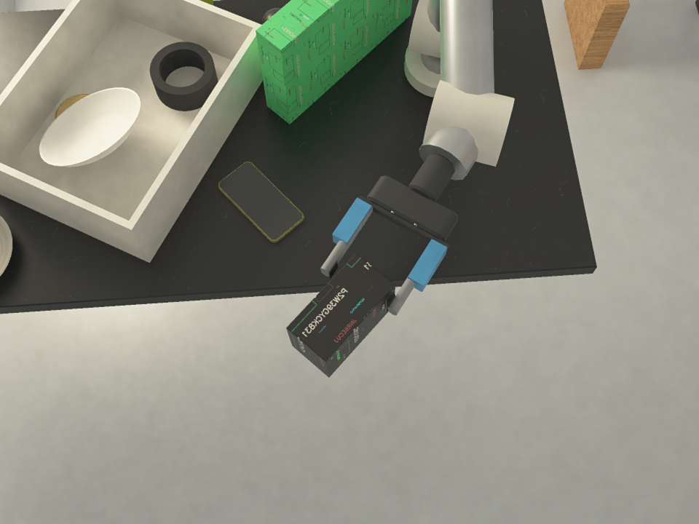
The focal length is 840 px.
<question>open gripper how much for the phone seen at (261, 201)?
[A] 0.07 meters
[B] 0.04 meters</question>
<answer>[A] 0.07 meters</answer>
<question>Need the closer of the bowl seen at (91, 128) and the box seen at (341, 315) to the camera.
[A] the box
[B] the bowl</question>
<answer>[A] the box</answer>
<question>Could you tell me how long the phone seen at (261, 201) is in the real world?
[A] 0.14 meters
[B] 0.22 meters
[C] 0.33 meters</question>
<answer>[A] 0.14 meters</answer>
